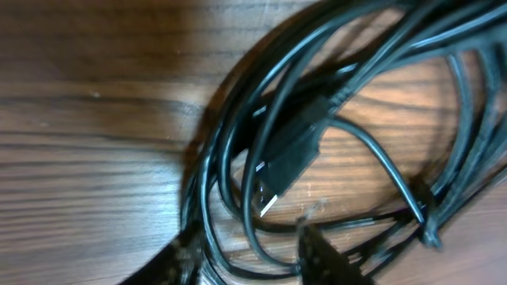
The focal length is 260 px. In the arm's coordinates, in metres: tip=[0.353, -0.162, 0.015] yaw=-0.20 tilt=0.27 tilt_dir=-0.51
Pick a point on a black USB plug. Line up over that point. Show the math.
Black USB plug: pixel (289, 159)
Spot straight below the gripper: (243, 207)
Error right in the image ≈ 0.018 m
Error up in the image ≈ 0.021 m
Image right, in the arm's axes = (cos(yaw), sin(yaw)) = (cos(-0.20), sin(-0.20)) = (0.980, -0.199)
Image up, in the arm's axes = (-sin(yaw), cos(yaw)) = (0.199, 0.980)
Move = error right × image right + error up × image up = 0.018 × (0.980, -0.199) + 0.021 × (0.199, 0.980) = (0.022, 0.017) m
New position = tip + move = (0.353, -0.162) + (0.022, 0.017) = (0.375, -0.145) m
Distance to move = √(0.022² + 0.017²) = 0.028 m
Lined up to begin with (within 0.02 m)? 0.028 ≥ 0.02, so no
